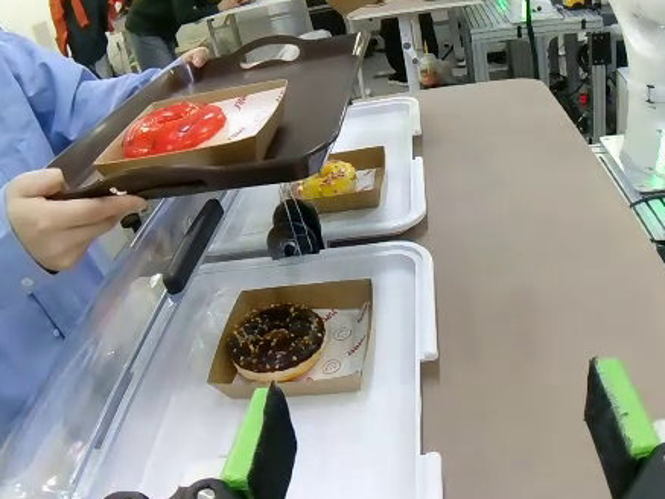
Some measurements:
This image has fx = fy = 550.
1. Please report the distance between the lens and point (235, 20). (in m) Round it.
3.57 metres
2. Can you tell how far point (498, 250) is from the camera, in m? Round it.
0.60 metres
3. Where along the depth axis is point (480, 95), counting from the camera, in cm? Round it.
100 centimetres
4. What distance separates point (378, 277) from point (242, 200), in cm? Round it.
31 centimetres
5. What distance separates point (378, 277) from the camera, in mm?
583 millimetres
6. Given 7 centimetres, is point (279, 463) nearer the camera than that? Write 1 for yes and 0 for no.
0
